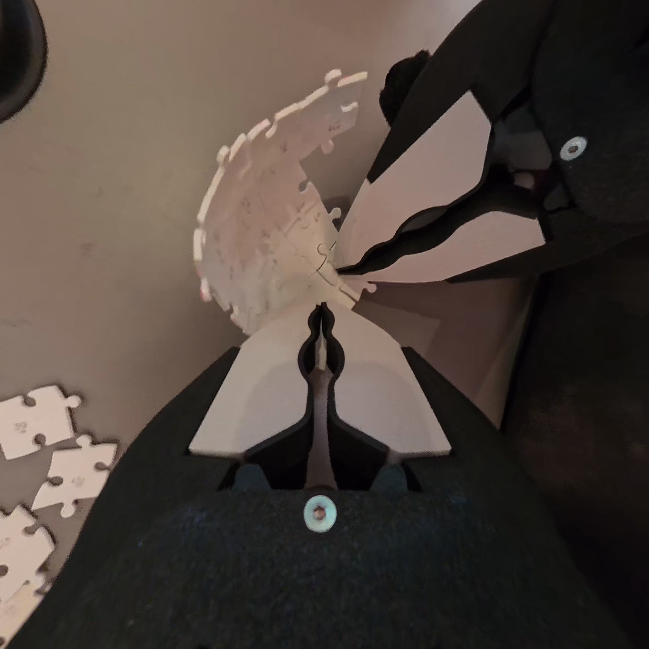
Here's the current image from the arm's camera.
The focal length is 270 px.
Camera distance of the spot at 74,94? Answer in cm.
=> 12.8 cm
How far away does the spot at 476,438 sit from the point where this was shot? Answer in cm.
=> 6.6 cm
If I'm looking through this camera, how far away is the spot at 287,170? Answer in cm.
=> 12.0 cm
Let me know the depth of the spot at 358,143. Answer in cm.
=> 16.3 cm
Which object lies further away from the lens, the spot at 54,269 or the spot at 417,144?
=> the spot at 54,269
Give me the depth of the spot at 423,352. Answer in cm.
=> 18.1 cm
